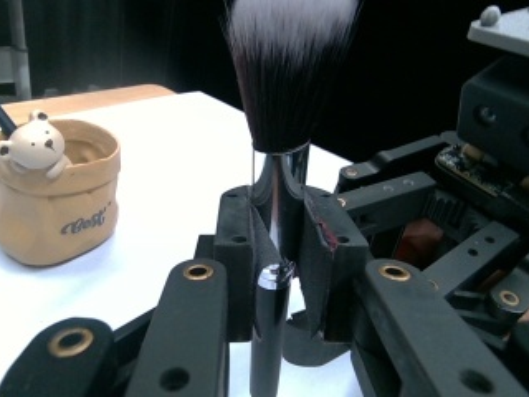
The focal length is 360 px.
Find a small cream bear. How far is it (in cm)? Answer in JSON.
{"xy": [33, 146], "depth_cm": 19.0}
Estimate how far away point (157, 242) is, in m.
0.29
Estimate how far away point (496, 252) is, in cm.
11.9
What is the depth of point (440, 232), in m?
0.17
